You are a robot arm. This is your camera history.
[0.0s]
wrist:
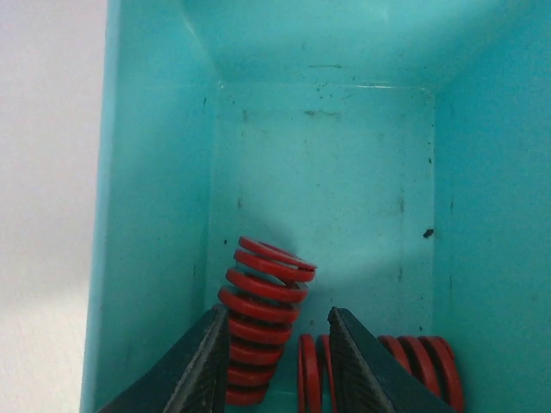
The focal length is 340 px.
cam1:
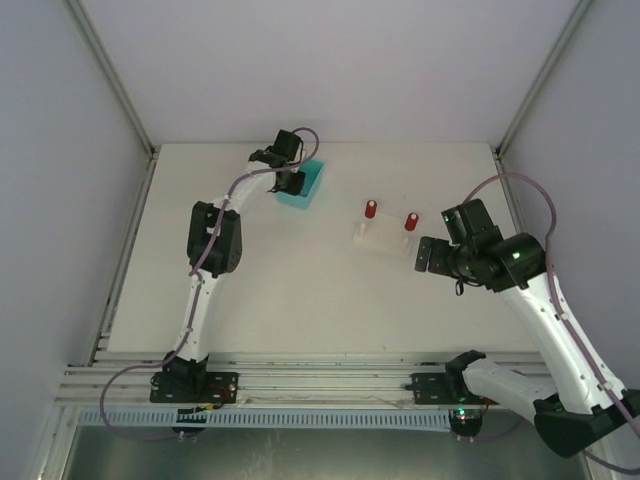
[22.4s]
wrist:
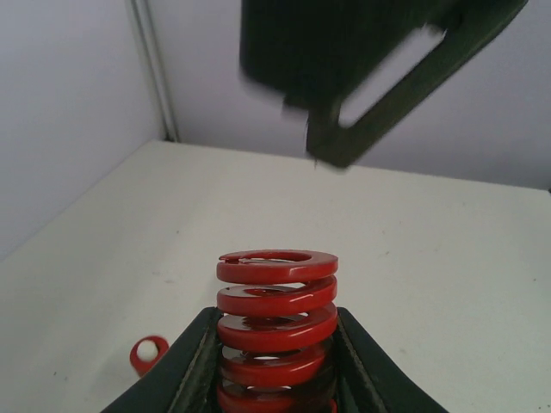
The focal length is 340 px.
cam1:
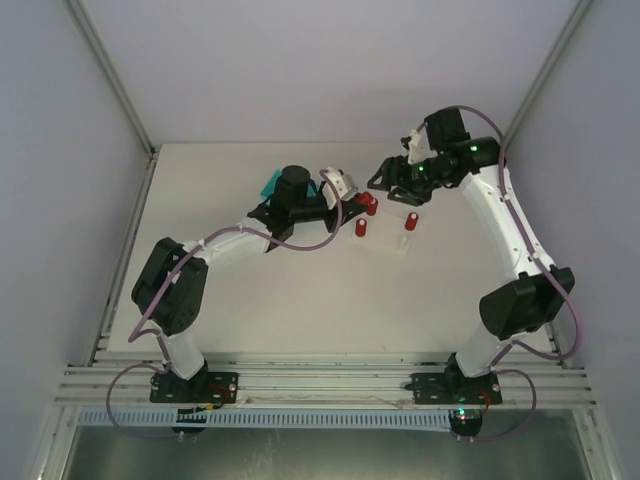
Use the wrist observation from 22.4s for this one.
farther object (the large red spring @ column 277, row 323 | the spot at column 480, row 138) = the spot at column 480, row 138
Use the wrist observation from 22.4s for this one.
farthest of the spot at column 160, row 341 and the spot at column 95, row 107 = the spot at column 95, row 107
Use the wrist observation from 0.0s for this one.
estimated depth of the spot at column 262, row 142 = 5 inches
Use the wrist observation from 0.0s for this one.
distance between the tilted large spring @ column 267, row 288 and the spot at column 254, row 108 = 3 inches
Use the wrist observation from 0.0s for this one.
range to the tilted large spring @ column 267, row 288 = 4 inches
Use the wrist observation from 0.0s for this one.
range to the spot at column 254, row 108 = 5 inches
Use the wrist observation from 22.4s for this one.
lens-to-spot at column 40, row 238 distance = 18 inches
